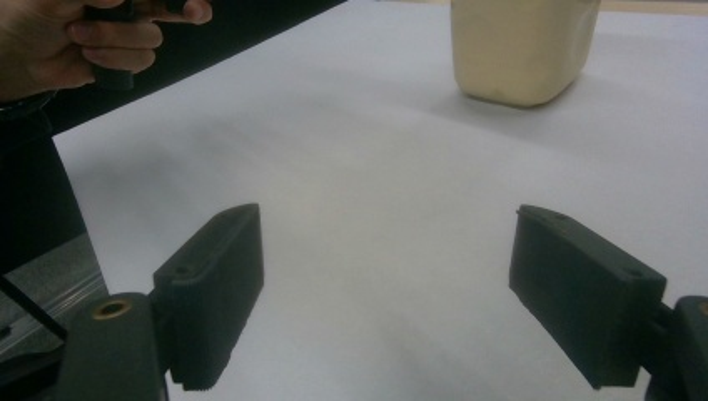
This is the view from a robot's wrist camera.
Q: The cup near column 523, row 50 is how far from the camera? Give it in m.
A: The cup near column 523, row 50 sits about 0.242 meters away.
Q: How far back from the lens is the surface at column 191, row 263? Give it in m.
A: Around 0.071 meters.
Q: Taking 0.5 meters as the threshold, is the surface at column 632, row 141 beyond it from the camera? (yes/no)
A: no
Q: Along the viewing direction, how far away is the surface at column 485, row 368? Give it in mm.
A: The camera is 148 millimeters from the surface at column 485, row 368.
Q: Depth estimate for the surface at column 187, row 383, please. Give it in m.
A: It's about 0.070 meters away.
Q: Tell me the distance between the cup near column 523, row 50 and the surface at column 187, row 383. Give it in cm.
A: Straight line: 26.3 centimeters.
